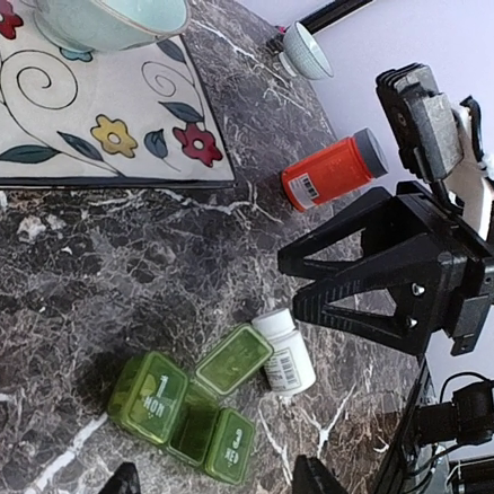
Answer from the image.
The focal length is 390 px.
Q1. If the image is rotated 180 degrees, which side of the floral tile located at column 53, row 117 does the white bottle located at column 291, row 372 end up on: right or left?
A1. left

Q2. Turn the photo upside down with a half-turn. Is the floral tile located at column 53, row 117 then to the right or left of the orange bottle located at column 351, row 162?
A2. right

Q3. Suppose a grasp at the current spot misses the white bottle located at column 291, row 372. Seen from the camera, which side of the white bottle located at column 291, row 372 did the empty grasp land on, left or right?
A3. left

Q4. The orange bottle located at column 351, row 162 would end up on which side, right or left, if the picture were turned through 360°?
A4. right

